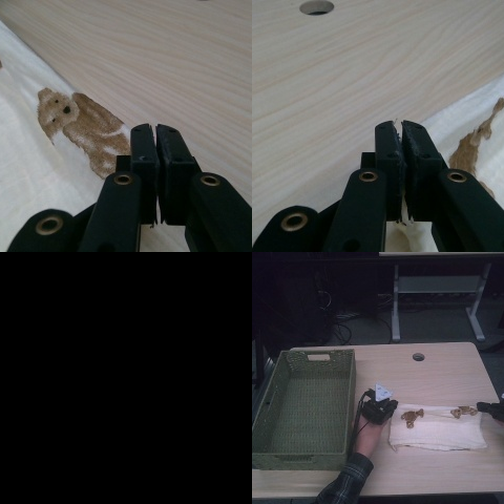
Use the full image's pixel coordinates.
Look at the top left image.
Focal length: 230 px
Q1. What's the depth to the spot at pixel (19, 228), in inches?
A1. Approx. 5.5 in

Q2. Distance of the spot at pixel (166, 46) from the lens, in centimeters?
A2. Approx. 24.8 cm

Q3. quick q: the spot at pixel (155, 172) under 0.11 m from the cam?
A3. Yes

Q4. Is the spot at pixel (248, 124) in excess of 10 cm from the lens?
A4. Yes

